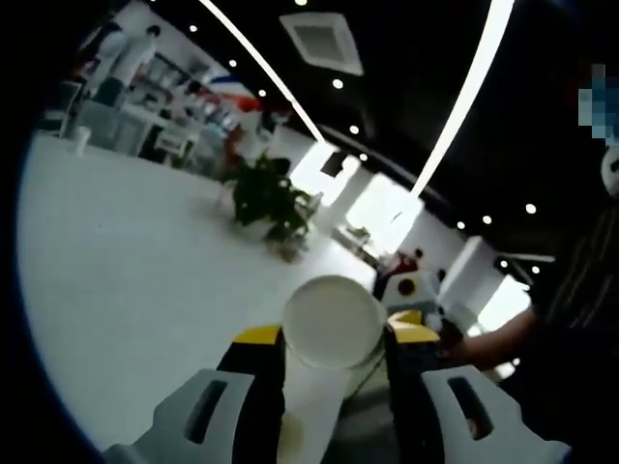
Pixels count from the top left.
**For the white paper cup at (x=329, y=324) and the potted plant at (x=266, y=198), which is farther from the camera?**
The potted plant.

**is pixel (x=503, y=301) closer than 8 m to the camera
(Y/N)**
Y.

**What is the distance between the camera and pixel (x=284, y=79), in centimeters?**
342.4 cm.

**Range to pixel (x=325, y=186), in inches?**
208.1 in.

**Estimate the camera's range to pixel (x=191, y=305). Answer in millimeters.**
309 mm.

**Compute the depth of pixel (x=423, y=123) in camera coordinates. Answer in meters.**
2.665 m.

